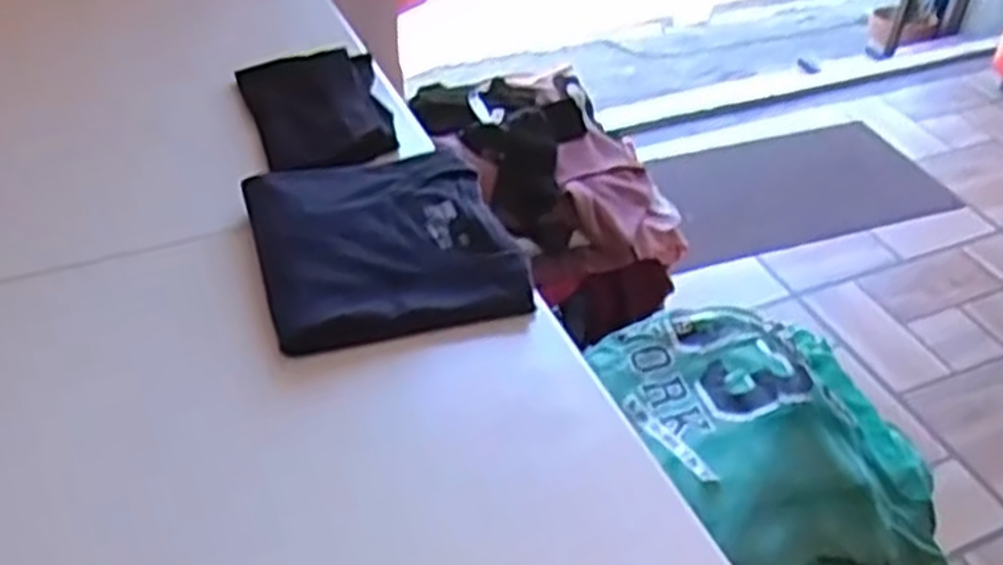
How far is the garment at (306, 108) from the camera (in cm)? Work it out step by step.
Edge pixels: (262, 143), (391, 113)
Physical span ≈ 14.7 cm
Apparent span = √((391 - 262)² + (143 - 113)²) = 132 px
Focal length ≈ 930 px
Distance from the camera = focal length × physical span / apparent span = 930 × 14.7 / 132 = 103.6 cm
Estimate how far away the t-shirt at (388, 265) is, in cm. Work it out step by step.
Edge pixels: (267, 304), (526, 255)
Physical span ≈ 23.9 cm
Apparent span = √((526 - 267)² + (304 - 255)²) = 264 px
Distance from the camera = focal length × physical span / apparent span = 930 × 23.9 / 264 = 84.2 cm
